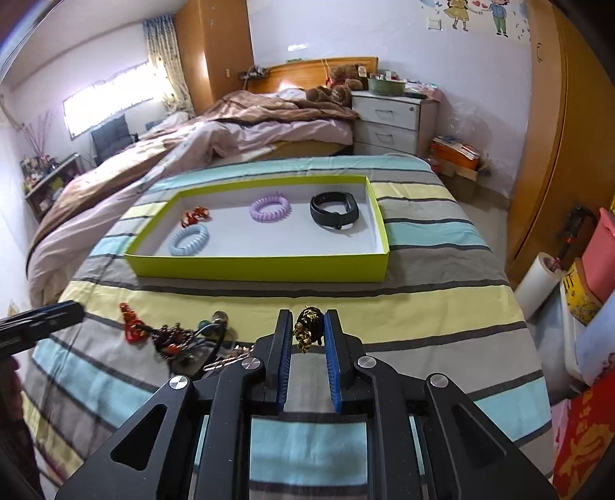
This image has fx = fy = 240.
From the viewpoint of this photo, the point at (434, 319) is 16.7 centimeters away.
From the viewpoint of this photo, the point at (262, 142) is 91.9 centimeters away.
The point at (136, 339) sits 16.5 centimeters from the camera.
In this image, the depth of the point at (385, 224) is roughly 26.1 centimeters.
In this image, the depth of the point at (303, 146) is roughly 104.5 centimeters.
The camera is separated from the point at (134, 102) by 176.1 centimeters.
